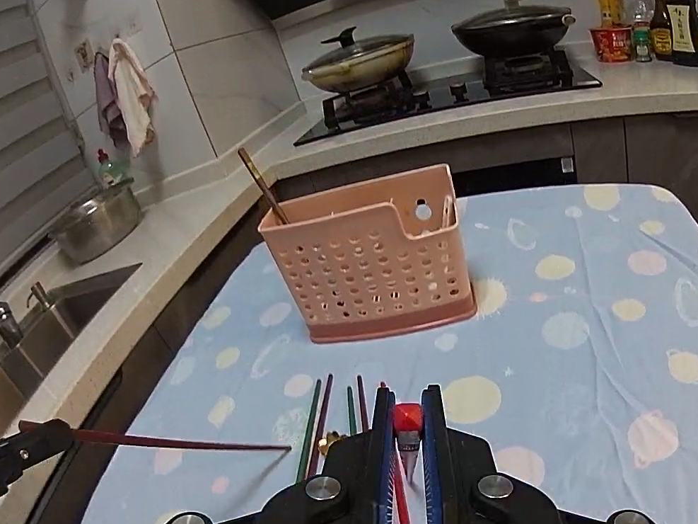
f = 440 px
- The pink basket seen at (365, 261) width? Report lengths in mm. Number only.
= 178
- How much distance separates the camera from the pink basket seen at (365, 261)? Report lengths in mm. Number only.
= 411
